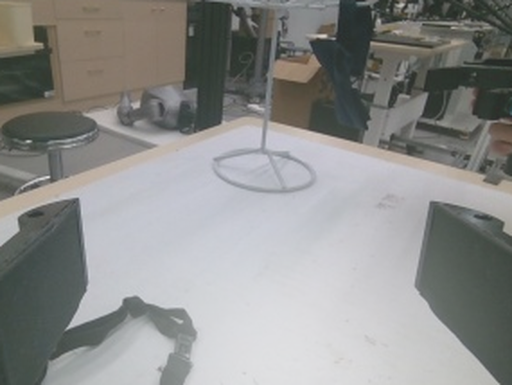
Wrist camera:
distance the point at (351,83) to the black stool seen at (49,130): 1.11m
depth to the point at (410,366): 0.27m
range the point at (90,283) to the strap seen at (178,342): 0.10m
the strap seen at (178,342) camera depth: 0.25m
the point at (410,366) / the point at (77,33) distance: 2.97m
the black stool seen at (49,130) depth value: 1.23m
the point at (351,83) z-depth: 0.47m
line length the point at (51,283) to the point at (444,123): 3.41m
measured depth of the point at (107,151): 2.16m
